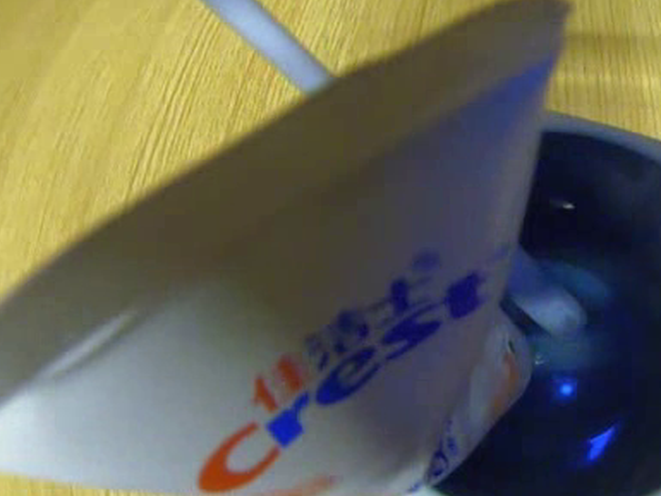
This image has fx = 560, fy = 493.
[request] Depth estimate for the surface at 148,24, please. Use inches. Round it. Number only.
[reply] 13
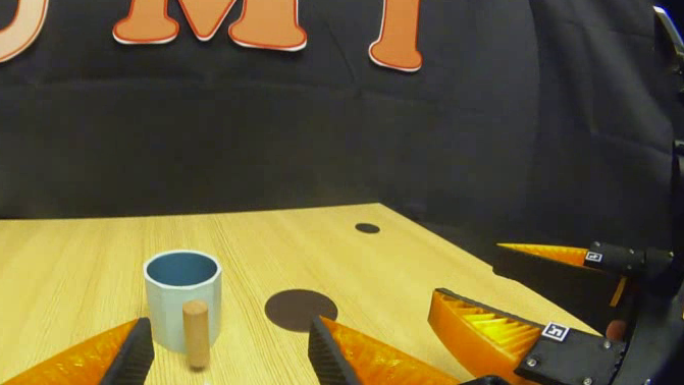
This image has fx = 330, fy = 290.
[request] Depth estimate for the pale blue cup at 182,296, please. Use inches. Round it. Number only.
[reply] 9
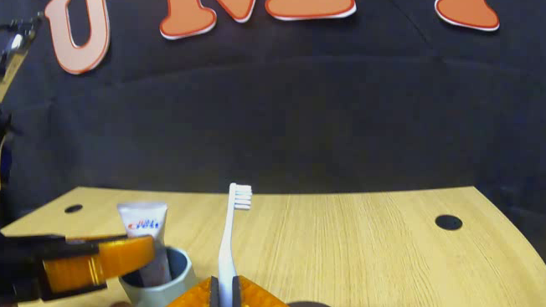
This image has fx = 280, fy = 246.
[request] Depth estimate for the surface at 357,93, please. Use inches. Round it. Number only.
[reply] 18
